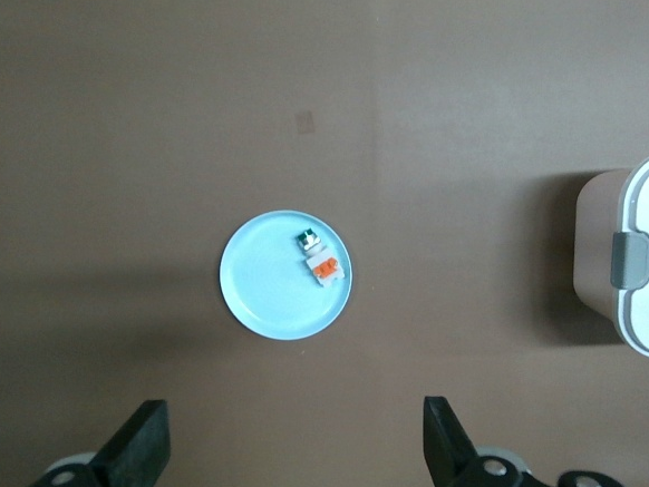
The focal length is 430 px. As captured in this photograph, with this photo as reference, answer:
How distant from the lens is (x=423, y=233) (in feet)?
2.022

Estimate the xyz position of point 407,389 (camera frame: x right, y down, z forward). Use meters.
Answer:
(0.125, 0.219, 0.646)

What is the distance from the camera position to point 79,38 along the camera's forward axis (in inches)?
22.63

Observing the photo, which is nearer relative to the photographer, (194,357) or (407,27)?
(407,27)

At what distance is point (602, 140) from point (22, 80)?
804 mm

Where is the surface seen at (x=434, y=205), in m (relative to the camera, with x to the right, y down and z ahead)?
(0.155, -0.054, 0.611)

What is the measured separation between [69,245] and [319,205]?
0.359 meters

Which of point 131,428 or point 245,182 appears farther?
point 245,182

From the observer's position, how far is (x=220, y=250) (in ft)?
2.017

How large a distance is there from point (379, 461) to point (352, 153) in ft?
1.536

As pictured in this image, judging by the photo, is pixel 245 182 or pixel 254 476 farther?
pixel 254 476

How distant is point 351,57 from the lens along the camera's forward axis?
22.98 inches

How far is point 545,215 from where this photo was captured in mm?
615

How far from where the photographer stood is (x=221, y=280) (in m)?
0.606

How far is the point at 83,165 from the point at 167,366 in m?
0.310

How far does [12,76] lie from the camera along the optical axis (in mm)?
580

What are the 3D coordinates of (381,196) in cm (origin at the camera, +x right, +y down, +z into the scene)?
(8.1, -6.6, 60.9)

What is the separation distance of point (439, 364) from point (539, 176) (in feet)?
1.010

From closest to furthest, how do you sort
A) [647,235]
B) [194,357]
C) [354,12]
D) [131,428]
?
[131,428] → [647,235] → [354,12] → [194,357]

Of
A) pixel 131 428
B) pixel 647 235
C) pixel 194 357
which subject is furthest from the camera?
pixel 194 357

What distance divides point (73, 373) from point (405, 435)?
19.91 inches

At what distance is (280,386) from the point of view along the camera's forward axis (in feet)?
2.107

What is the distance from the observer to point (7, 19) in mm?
571
